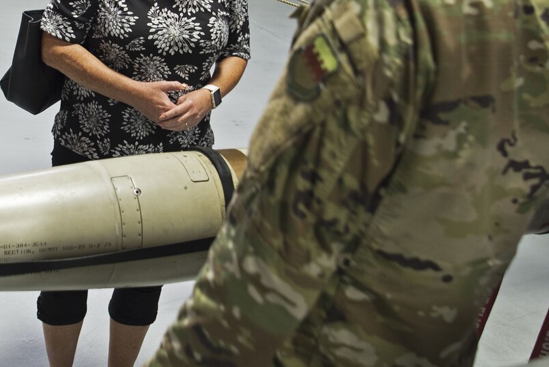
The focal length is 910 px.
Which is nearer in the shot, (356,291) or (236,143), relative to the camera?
(356,291)

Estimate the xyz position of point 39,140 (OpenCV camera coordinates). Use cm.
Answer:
(-130, -23, 491)

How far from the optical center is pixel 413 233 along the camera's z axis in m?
1.30

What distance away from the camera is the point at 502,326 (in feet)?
12.9

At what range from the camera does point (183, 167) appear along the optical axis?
2.50 m

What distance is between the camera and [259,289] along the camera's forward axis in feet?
4.25

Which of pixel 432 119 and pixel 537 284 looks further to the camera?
pixel 537 284

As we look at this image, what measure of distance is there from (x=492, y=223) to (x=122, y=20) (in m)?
1.41

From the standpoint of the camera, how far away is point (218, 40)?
8.52ft

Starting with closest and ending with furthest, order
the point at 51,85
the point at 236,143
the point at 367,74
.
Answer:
the point at 367,74 < the point at 51,85 < the point at 236,143

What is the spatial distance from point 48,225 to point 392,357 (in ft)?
3.78

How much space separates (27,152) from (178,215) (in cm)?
252

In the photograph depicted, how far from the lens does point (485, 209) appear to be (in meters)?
1.33

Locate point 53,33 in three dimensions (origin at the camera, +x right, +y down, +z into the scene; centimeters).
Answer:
(-61, -41, 243)

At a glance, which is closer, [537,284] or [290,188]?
[290,188]

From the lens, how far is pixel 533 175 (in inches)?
53.3

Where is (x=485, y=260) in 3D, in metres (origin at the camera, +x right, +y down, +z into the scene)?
(0.30, 0.11, 1.37)

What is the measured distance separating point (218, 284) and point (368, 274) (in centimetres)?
21

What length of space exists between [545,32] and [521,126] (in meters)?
0.14

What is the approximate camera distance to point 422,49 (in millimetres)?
1202

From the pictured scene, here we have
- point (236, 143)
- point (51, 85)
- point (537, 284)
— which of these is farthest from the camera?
point (236, 143)

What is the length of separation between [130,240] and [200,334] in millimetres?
1040

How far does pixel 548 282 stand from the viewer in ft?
14.6
